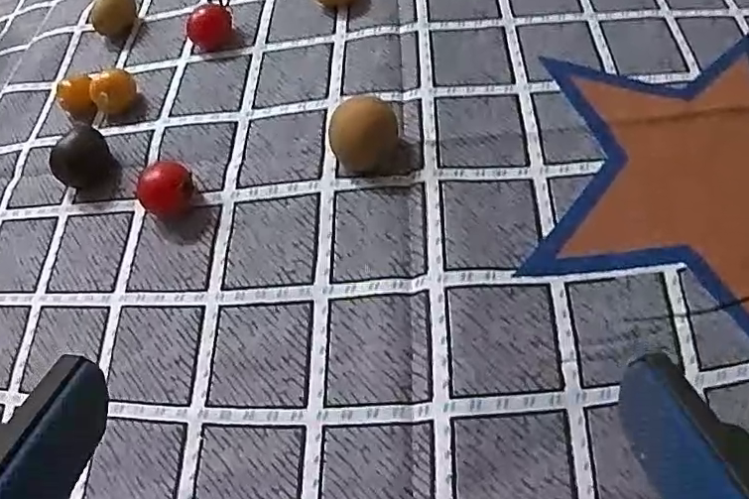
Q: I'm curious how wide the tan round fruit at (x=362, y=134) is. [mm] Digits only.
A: 25
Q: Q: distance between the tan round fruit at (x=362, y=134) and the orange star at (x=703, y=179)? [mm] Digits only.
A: 127
